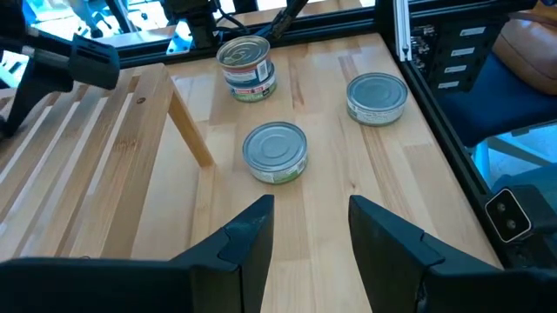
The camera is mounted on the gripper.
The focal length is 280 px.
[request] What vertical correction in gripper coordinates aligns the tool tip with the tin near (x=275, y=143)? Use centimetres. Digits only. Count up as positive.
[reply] -5.2
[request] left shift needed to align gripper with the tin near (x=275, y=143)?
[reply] yes
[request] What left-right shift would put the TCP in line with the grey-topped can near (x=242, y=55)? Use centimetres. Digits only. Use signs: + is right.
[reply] -7.1
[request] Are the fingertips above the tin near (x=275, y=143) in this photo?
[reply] no
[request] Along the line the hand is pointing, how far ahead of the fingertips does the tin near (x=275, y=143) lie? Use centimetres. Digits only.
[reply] 26.2
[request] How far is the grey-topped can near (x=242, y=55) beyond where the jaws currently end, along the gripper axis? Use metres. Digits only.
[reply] 0.371
